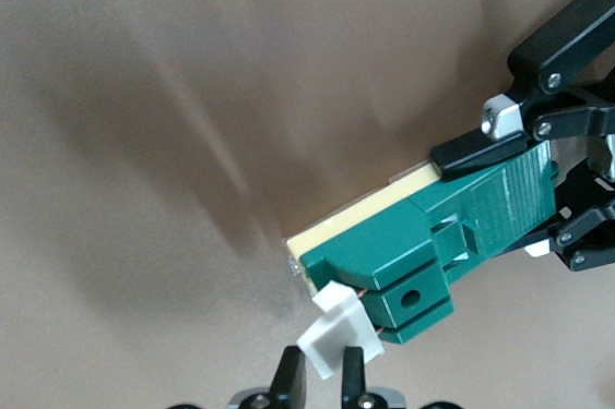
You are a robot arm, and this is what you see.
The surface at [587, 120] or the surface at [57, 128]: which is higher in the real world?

surface at [587, 120]

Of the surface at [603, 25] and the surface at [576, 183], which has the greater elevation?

surface at [603, 25]

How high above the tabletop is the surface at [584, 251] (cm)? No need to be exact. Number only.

4

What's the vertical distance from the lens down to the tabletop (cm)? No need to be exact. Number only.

16

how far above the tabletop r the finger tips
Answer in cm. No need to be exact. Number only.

4

